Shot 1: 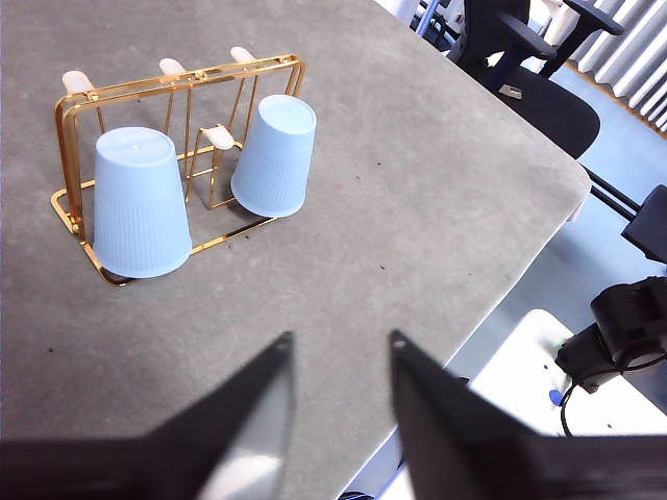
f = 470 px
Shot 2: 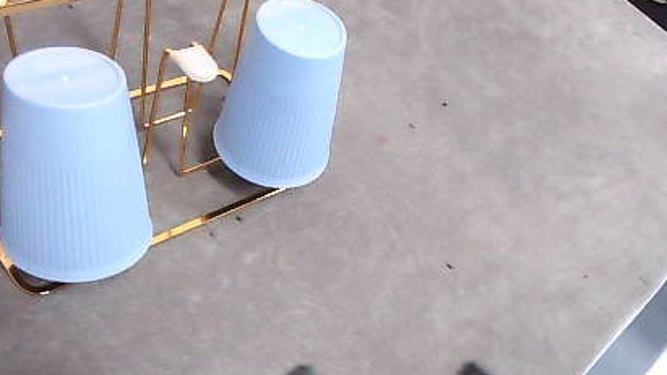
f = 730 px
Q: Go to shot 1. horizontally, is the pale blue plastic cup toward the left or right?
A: Left.
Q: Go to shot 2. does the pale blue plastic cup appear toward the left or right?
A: Left.
